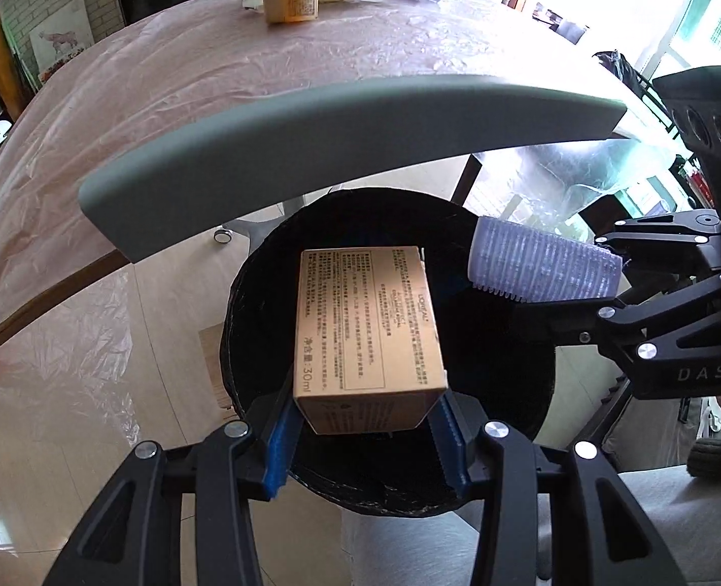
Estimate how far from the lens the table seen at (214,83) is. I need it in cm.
That's 10.9 centimetres.
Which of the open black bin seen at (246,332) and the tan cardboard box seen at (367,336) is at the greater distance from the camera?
I think the open black bin.
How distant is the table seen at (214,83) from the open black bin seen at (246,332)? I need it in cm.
I'd say 15.1 centimetres.
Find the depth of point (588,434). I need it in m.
Looks like 0.649 metres.
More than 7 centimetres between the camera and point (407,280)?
Yes
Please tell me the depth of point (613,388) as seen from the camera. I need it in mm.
It's roughly 728 millimetres from the lens.
